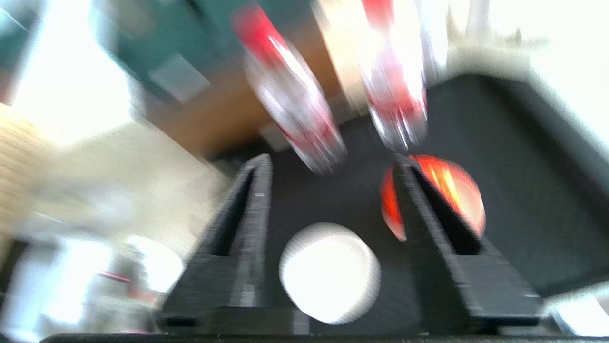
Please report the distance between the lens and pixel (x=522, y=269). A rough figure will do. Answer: 319 millimeters.
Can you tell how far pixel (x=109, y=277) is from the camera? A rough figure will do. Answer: 453 millimeters.
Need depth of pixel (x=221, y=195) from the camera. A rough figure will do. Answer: 515 millimeters.
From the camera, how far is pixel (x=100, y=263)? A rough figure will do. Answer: 475 millimeters.
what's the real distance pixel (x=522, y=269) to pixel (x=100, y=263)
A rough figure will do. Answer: 569 millimeters.
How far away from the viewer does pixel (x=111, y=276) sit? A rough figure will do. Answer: 454 millimeters.
